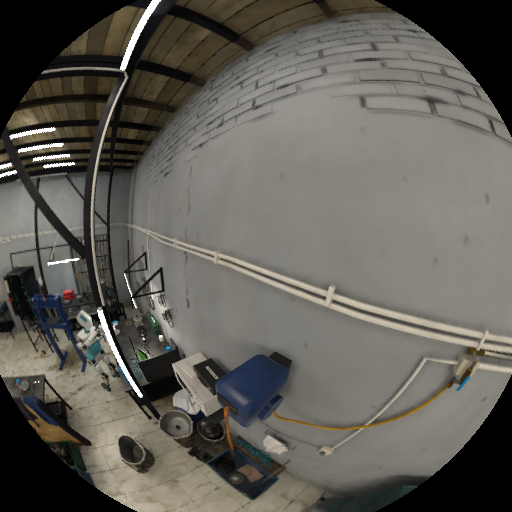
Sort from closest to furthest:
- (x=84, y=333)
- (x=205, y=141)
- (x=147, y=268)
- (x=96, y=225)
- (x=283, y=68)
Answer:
(x=283, y=68)
(x=205, y=141)
(x=84, y=333)
(x=147, y=268)
(x=96, y=225)

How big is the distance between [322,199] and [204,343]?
1340 millimetres

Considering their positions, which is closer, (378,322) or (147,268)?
(378,322)

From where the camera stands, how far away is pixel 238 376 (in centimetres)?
52.9

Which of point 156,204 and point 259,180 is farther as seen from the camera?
point 156,204

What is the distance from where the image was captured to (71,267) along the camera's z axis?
266.7cm

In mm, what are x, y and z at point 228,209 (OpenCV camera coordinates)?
(-140, -237, 835)

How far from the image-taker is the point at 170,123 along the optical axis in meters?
1.456

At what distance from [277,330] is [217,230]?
603 mm

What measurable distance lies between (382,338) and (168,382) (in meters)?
2.731

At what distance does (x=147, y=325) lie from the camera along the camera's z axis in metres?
2.431

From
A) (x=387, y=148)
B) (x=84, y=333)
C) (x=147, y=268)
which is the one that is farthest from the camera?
(x=147, y=268)

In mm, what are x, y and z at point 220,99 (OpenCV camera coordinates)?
(-245, -1080, 801)

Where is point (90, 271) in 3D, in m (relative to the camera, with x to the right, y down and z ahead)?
(-1.103, 0.103, 0.746)

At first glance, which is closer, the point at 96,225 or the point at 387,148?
the point at 387,148

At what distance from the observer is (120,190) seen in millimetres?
3443

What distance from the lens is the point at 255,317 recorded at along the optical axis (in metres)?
0.790

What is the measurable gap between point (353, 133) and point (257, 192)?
17.99 inches

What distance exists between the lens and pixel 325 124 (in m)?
0.445

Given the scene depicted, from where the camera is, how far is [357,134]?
38.3 centimetres

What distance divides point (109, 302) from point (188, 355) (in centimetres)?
244.3

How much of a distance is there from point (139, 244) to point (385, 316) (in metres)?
3.639

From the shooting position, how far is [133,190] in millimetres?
3250
